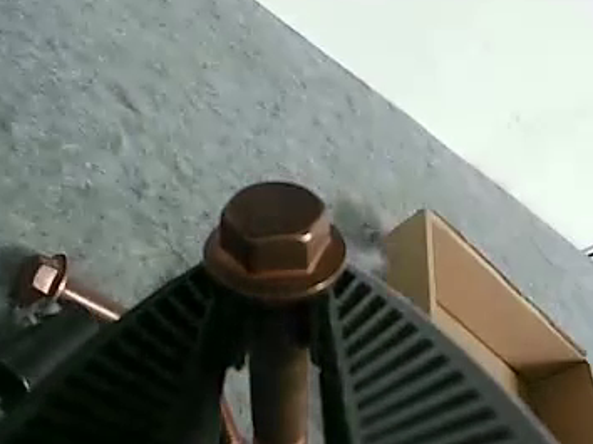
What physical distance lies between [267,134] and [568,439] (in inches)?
9.45

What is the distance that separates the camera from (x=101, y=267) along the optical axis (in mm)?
263

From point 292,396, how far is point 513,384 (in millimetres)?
361

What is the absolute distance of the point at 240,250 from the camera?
0.372ft

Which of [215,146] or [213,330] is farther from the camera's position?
[215,146]

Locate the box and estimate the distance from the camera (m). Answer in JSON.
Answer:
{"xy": [481, 315], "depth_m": 0.444}

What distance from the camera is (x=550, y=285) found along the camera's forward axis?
621mm

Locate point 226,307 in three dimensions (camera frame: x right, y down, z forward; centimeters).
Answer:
(-1.1, 1.3, 11.9)

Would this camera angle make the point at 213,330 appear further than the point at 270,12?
No

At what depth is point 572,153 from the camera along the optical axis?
646 mm

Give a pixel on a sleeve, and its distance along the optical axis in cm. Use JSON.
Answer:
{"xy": [20, 369], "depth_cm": 20.0}

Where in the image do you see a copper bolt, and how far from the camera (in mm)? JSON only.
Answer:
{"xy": [277, 238], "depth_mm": 111}

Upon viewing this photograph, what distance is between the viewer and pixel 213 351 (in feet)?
0.368

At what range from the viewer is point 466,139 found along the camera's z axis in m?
0.616

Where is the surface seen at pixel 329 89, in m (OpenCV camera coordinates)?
(0.022, -0.088, 0.499)

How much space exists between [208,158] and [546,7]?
0.305 metres

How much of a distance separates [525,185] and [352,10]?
25.6 centimetres

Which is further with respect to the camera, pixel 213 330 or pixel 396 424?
pixel 213 330

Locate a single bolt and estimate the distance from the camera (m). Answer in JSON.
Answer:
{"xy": [59, 285], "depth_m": 0.225}

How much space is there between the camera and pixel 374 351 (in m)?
0.103

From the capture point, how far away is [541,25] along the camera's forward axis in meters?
0.539
